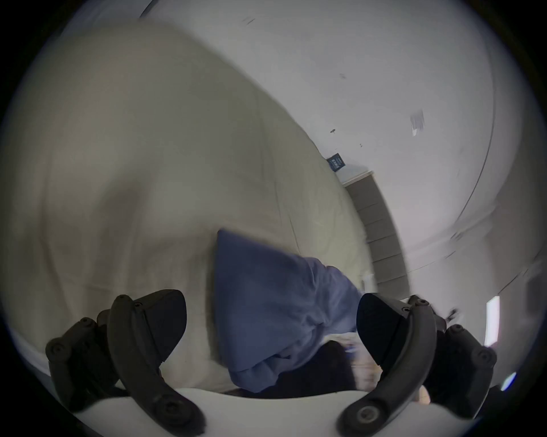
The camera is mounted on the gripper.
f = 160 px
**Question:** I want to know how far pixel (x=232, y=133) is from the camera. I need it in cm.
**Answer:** 28.5

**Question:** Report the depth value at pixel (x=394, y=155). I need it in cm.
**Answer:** 121.4

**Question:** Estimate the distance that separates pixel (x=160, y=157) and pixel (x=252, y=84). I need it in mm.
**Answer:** 760

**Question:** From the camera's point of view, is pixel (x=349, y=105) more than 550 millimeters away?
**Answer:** yes

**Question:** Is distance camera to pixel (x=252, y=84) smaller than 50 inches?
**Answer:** yes

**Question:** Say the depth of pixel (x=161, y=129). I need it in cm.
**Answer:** 15.9

